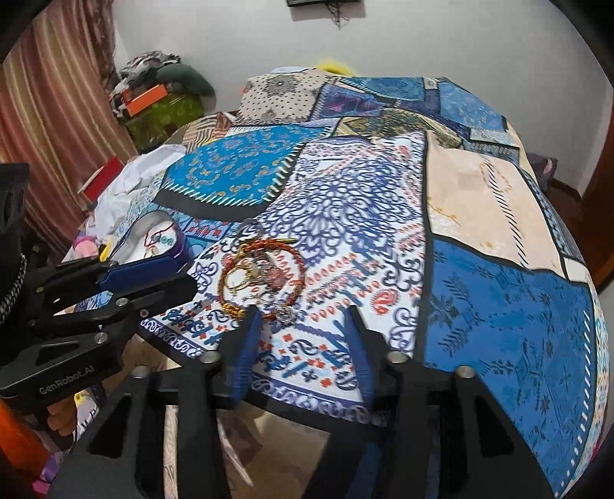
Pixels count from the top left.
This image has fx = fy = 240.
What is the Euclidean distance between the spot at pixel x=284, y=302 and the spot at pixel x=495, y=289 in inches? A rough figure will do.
6 inches
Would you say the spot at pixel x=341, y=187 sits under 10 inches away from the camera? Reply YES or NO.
YES
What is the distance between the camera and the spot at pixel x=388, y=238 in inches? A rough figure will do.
6 inches
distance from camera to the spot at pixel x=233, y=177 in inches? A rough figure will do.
12 inches
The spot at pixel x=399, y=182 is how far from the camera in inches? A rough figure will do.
7 inches
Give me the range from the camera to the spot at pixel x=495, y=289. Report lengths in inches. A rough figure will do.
5 inches
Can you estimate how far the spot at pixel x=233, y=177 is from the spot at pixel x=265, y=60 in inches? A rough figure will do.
55 inches
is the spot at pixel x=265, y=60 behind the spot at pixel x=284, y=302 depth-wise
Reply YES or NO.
YES
